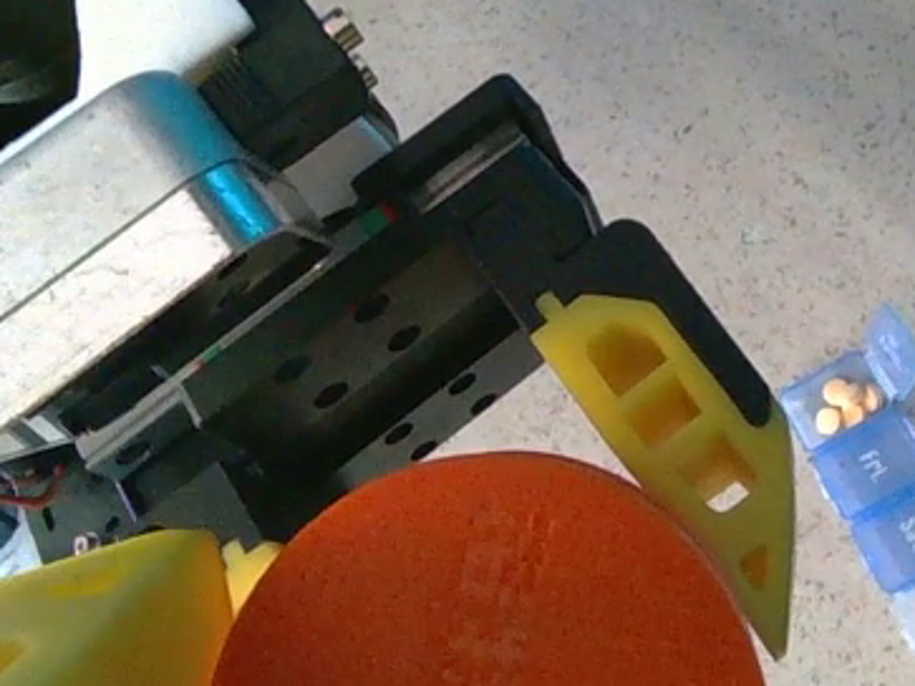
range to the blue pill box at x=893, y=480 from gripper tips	302 millimeters
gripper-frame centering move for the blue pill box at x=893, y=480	right by 113 millimeters / down by 179 millimeters
